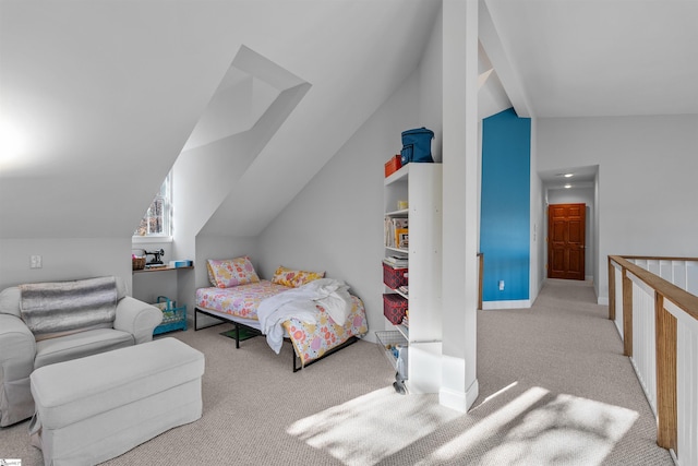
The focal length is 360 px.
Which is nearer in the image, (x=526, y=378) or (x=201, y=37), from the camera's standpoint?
(x=201, y=37)

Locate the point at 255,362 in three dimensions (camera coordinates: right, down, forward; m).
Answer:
(-0.84, 1.17, 3.24)

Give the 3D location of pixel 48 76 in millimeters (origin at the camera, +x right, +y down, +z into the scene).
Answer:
(-1701, -883, 2027)

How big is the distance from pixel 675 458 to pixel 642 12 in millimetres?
3142

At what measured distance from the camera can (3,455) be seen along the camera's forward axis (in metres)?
1.96

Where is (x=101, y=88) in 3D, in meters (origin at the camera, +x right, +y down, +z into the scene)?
(-1.54, -0.90, 2.23)

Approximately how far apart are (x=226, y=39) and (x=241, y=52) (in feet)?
0.81

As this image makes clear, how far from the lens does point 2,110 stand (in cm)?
210

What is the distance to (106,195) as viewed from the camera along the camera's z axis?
123 inches

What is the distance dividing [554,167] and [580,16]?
320 centimetres

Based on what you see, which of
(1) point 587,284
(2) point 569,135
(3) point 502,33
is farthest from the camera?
(1) point 587,284

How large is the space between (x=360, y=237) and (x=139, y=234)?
8.93ft

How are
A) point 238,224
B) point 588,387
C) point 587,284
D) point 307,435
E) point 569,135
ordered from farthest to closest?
point 587,284 > point 569,135 > point 238,224 > point 588,387 > point 307,435

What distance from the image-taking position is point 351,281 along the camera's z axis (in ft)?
13.0

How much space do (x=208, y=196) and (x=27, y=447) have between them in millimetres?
2616

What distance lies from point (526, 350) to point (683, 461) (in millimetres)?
1763

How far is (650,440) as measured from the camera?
2.03 metres

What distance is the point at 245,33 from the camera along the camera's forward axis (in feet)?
7.72

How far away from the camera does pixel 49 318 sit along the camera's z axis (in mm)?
2754

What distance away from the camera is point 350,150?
396 centimetres

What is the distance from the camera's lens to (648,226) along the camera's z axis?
5199 mm

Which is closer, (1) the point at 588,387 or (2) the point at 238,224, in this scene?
(1) the point at 588,387

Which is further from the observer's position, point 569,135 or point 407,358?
point 569,135
